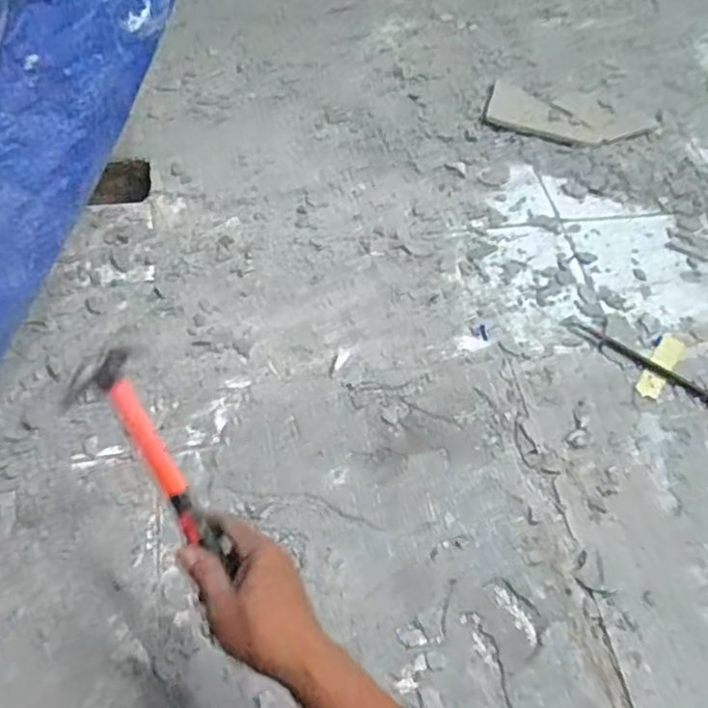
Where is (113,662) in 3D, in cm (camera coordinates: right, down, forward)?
(-22.8, 29.2, 62.4)

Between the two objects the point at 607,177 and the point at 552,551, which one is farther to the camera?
the point at 607,177

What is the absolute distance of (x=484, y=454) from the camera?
76.7 centimetres

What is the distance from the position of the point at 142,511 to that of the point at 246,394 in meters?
0.178

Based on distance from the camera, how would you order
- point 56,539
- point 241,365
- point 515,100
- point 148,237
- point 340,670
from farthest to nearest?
point 515,100
point 148,237
point 241,365
point 56,539
point 340,670

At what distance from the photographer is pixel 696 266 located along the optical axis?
96.2 cm

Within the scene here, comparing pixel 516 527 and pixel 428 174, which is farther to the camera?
pixel 428 174

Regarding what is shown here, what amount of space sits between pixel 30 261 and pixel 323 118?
1.900 ft

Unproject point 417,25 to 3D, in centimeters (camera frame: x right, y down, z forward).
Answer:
(12.4, -64.4, 129.3)

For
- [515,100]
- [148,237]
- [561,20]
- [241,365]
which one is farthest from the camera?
[561,20]

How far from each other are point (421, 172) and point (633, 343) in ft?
1.363

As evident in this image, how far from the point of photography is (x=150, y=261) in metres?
0.898

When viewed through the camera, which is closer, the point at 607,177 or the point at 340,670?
the point at 340,670

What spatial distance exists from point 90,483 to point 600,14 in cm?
131.4

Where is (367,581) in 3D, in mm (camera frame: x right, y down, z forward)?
(13, 233, 678)

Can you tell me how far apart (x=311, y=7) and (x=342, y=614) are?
1.135 m

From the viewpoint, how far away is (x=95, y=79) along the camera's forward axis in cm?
73.0

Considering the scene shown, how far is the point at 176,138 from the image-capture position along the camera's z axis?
103.6 centimetres

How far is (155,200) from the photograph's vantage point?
96.7cm

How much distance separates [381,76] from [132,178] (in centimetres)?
47.1

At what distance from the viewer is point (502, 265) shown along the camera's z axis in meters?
0.943

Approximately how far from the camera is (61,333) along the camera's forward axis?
0.823 metres

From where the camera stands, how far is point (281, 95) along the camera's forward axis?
1.115 meters
